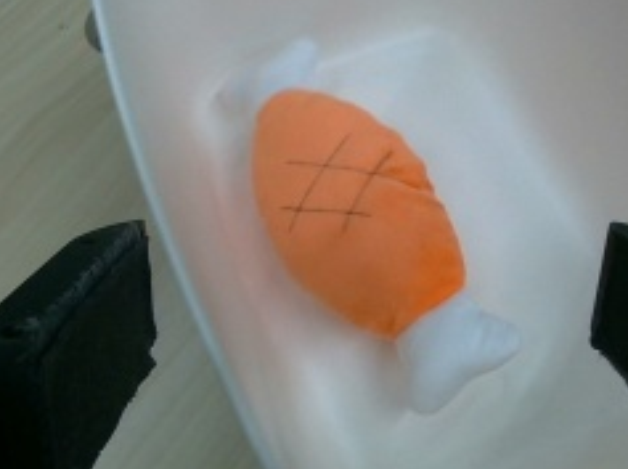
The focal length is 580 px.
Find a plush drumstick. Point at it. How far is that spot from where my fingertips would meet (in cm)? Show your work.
Where the fingertips would meet: pixel (372, 255), depth ≈ 11.4 cm
Plush drumstick: pixel (359, 229), depth ≈ 22.1 cm
Ahead = object depth - fingertip depth = 22.1 - 11.4 = 10.7 cm
Right of the fingertips ≈ 0.4 cm
Down from the fingertips ≈ -0.3 cm
Total distance = √(ahead² + right² + down²) = √(10.7² + 0.4² + (-0.3)²) = 10.7 cm
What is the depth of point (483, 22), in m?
0.307
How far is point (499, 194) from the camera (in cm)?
29.3
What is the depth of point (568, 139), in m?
0.285
